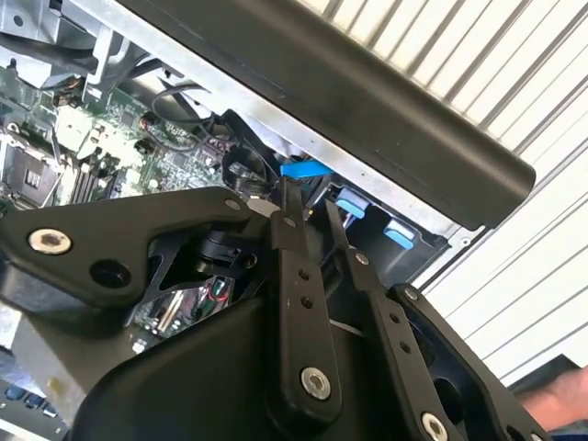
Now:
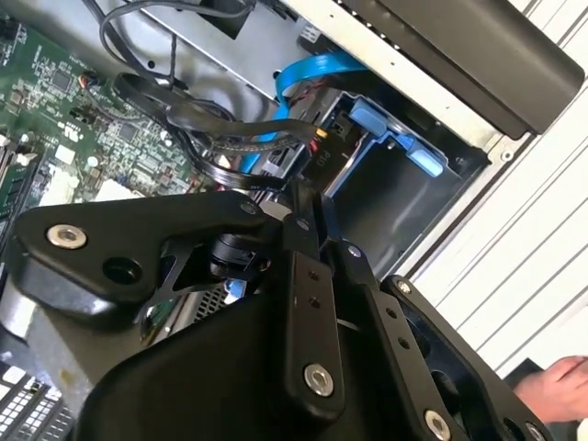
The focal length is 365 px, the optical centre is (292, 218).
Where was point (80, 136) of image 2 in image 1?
[143, 162]
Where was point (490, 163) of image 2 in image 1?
[450, 246]
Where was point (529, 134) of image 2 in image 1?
[484, 227]
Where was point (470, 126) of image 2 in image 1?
[431, 219]
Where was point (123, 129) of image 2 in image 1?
[176, 157]
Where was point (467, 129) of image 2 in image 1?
[428, 221]
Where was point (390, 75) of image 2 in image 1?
[361, 182]
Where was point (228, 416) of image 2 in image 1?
on the gripper
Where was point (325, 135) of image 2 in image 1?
[316, 215]
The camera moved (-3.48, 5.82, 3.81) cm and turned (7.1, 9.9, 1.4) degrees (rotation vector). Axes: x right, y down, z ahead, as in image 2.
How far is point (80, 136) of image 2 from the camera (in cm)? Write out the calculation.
Match in image 1: (143, 162)
Lens distortion: small
Corrected for the turn = (143, 162) rotated by (-7.1, -9.9, -1.4) degrees = (64, 209)
Disparity in y = 209 - 136 = 73 px
Pixels from centre = 209 - 218 = -9 px
Depth = (focal length · move down - pixels from centre · move ahead) / disparity = (365 · 5.82 - (-9) · 3.81) / 73 = (2124.3 - (-34.29)) / 73 = 2158.59 / 73 = 29.6 cm
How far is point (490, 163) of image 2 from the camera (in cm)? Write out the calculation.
Match in image 1: (450, 246)
Lens distortion: small
Corrected for the turn = (450, 246) rotated by (-7.1, -9.9, -1.4) degrees = (383, 286)
Disparity in y = 286 - 163 = 123 px
Pixels from centre = 286 - 218 = 68 px
Depth = (focal length · move down - pixels from centre · move ahead) / disparity = (365 · 5.82 - 68 · 3.81) / 123 = (2124.3 - 259.08) / 123 = 1865.22 / 123 = 15.2 cm
